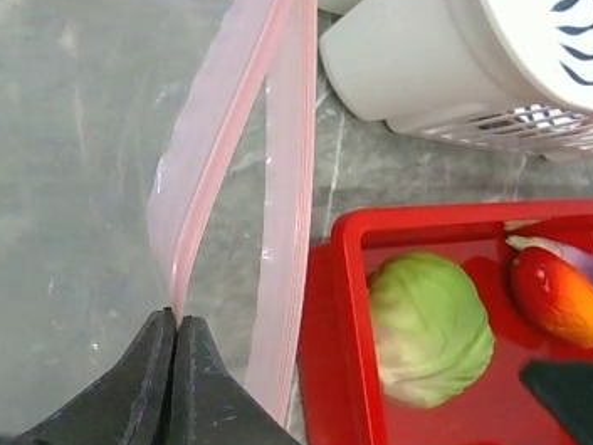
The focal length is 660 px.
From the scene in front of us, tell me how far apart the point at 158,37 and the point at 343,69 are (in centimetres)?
13.6

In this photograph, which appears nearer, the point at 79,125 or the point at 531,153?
the point at 79,125

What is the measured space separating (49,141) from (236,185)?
12.6 centimetres

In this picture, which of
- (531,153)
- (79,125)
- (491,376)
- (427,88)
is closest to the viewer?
(79,125)

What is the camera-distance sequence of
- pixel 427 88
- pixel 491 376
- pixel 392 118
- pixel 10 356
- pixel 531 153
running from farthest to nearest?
1. pixel 531 153
2. pixel 491 376
3. pixel 392 118
4. pixel 427 88
5. pixel 10 356

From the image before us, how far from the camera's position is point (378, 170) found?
523 millimetres

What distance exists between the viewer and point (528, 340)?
605mm

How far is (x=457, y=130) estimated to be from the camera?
513mm

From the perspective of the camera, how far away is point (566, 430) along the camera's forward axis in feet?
1.02

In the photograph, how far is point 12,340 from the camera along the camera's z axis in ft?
1.07

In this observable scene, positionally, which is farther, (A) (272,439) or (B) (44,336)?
(B) (44,336)

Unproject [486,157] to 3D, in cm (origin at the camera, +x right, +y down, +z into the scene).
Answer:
(16.6, -5.7, 61.4)

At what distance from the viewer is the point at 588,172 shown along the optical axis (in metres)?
0.72

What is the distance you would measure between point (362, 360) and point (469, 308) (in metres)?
0.09

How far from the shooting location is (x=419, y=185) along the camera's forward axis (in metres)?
0.55

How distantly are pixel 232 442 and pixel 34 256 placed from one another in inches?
11.64

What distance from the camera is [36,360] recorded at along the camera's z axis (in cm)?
33.2

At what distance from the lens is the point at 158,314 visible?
13.9cm

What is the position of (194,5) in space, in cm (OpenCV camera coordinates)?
(-6.5, -13.6, 41.5)

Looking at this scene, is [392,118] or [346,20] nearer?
[346,20]

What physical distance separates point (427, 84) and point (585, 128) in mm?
148

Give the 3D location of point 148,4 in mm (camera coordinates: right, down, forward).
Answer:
(-91, -134, 401)

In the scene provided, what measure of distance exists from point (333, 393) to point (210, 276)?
0.10m
